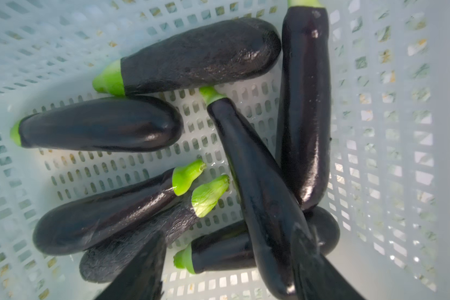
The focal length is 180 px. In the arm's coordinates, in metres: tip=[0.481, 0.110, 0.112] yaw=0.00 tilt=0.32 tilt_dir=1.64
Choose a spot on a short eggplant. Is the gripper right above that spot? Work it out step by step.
Short eggplant: pixel (223, 251)
Going straight down, the gripper lands at: (226, 184)
Offset right in the picture ≈ -0.002 m
Offset up in the picture ≈ -0.048 m
Picture right, in the arm's axes = (cos(yaw), sin(yaw)) = (cos(0.00), sin(0.00)) = (1.000, 0.000)
Picture up, in the arm's axes = (-sin(yaw), cos(yaw)) = (0.000, 1.000)
Move = offset right × picture right + offset up × picture up = -0.002 × (1.000, 0.000) + (-0.048) × (0.000, 1.000) = (-0.002, -0.048) m
Goal = tip + move = (0.481, 0.110) + (-0.002, -0.048) = (0.479, 0.062) m
Length of the move = √((-0.002)² + (-0.048)²) = 0.048 m
Lined up (within 0.02 m)? 0.048 ≥ 0.02, so no
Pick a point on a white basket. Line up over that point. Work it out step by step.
White basket: pixel (389, 118)
Going straight down, the gripper lands at: (226, 184)
Offset right in the picture ≈ 0.098 m
Offset up in the picture ≈ 0.059 m
Picture right, in the arm's axes = (cos(yaw), sin(yaw)) = (cos(0.00), sin(0.00)) = (1.000, 0.000)
Picture up, in the arm's axes = (-sin(yaw), cos(yaw)) = (0.000, 1.000)
Move = offset right × picture right + offset up × picture up = 0.098 × (1.000, 0.000) + 0.059 × (0.000, 1.000) = (0.098, 0.059) m
Goal = tip + move = (0.481, 0.110) + (0.098, 0.059) = (0.579, 0.169) m
Length of the move = √(0.098² + 0.059²) = 0.114 m
Lined up before the move (within 0.02 m)? 0.114 ≥ 0.02, so no
